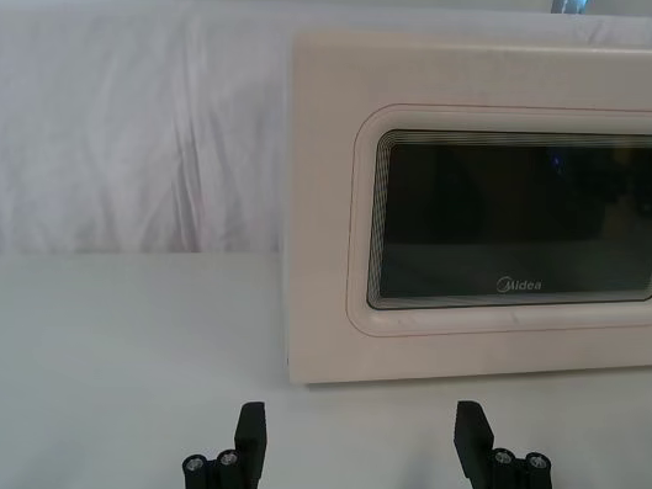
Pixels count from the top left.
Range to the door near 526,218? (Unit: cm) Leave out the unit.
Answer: 33.6
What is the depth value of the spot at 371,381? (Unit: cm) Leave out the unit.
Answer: 38.4
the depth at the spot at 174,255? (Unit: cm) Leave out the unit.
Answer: 62.0
